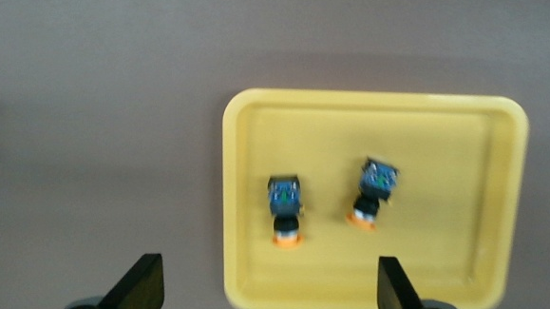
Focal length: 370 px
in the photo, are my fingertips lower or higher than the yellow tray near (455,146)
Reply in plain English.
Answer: In the photo, the fingertips appear lower than the yellow tray near (455,146).
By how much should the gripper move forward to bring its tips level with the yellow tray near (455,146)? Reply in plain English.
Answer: Ignoring sideways offset, the yellow tray near (455,146) is ahead of the fingertips along the gripper's pointing direction by 27.0 centimeters.
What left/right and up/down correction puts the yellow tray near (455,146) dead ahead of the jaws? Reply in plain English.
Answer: For the TCP to aim directly at the yellow tray near (455,146), the required in-plane correction is 19.8 centimeters right and 1.1 centimeters up.
